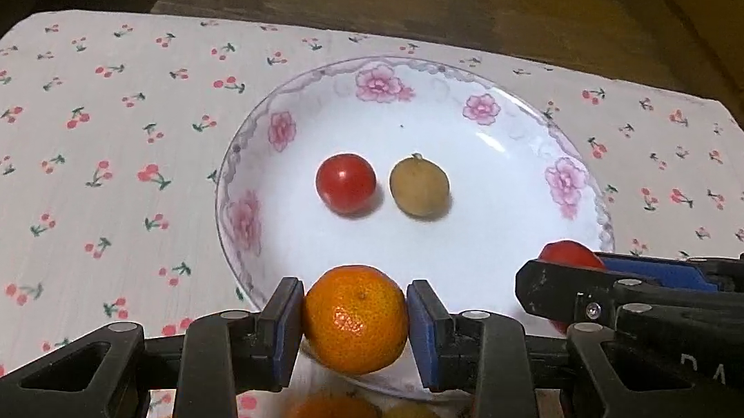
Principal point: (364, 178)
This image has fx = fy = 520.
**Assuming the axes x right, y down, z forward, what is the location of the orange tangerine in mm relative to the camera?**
-1, 40, 139

